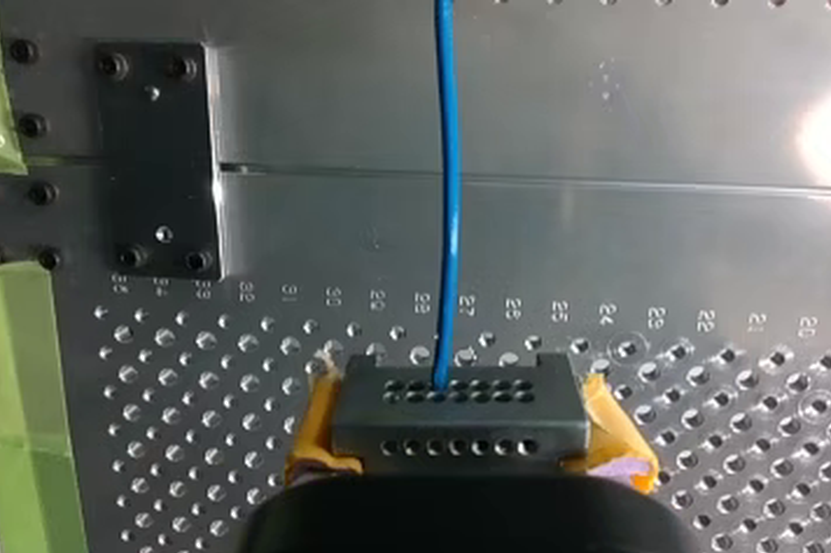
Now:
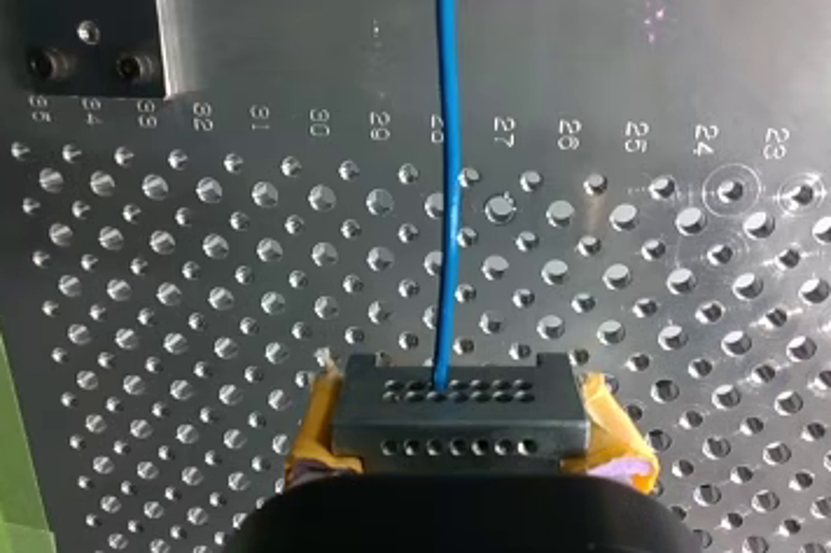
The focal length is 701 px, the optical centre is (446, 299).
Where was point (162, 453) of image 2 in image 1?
[196, 544]
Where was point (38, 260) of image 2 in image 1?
[108, 392]
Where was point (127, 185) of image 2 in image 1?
[184, 338]
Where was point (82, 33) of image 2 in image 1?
[159, 235]
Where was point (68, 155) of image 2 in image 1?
[139, 315]
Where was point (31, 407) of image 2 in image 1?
[90, 507]
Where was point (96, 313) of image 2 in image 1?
[152, 433]
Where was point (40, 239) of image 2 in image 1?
[111, 377]
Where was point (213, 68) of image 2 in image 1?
[256, 259]
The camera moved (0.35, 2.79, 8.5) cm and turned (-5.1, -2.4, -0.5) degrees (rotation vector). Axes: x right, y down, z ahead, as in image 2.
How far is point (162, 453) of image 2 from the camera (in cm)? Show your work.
Match in image 1: (196, 544)
Lens distortion: small
With the camera's turn undone = (196, 544) rotated by (5.1, 2.4, 0.5) degrees = (233, 471)
Disparity in x = 233 - 162 = 71 px
Pixels from centre = 233 - 446 = -213 px
Depth = (focal length × move right - pixels from centre × move ahead) / disparity = (701 × 0.35 - (-213) × 8.5) / 71 = (245.35 - (-1810.5)) / 71 = 2055.85 / 71 = 29.0 cm
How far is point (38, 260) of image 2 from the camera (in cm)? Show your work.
Match in image 1: (108, 392)
Lens distortion: small
With the camera's turn undone = (108, 392) rotated by (5.1, 2.4, 0.5) degrees = (145, 325)
Disparity in x = 145 - 38 = 107 px
Pixels from centre = 145 - 446 = -301 px
Depth = (focal length × move right - pixels from centre × move ahead) / disparity = (701 × 0.35 - (-301) × 8.5) / 107 = (245.35 - (-2558.5)) / 107 = 2803.85 / 107 = 26.2 cm
